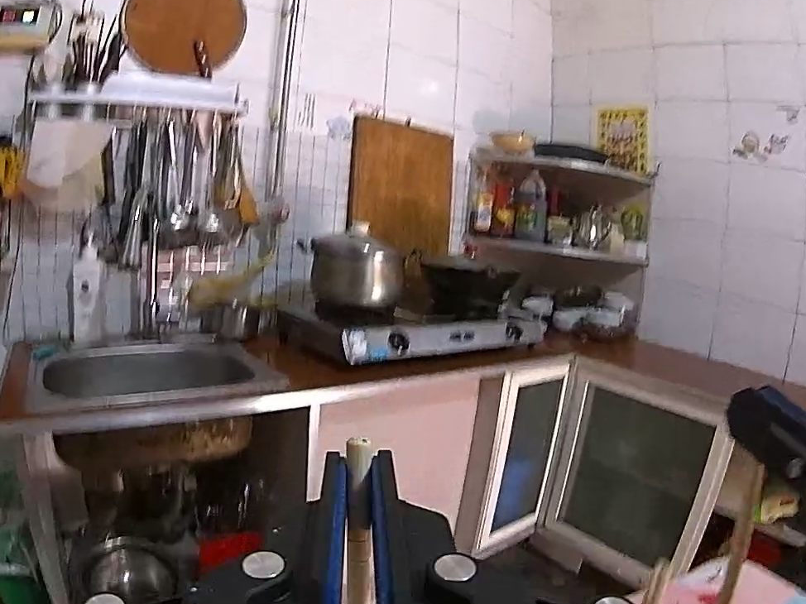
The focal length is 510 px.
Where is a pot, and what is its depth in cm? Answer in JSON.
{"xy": [355, 269], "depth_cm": 122.5}
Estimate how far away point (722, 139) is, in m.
1.443
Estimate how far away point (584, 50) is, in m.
1.882
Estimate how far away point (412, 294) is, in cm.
158.2
